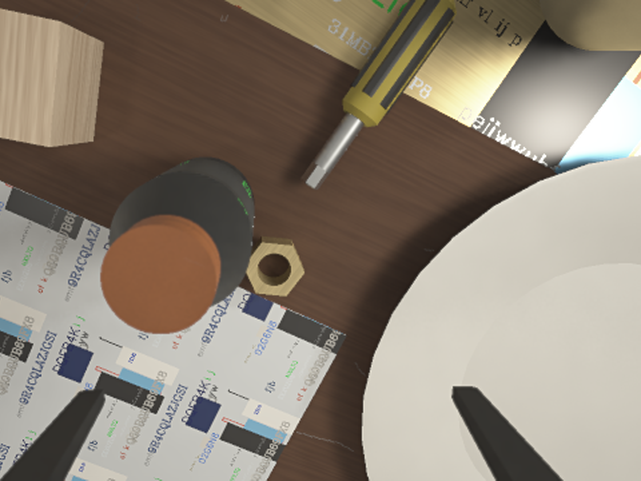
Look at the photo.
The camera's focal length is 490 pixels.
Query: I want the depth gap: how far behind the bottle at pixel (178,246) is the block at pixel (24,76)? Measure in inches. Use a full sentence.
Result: The camera's distance to the block at pixel (24,76) is greater than its distance to the bottle at pixel (178,246) by 1.8 inches.
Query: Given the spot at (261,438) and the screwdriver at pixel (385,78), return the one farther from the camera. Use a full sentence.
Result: Looking at the spot at (261,438) and the screwdriver at pixel (385,78), the one further back is the spot at (261,438).
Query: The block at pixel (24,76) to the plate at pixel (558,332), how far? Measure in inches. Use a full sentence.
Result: Measured in 3D, the distance from the block at pixel (24,76) to the plate at pixel (558,332) is 10.9 inches.
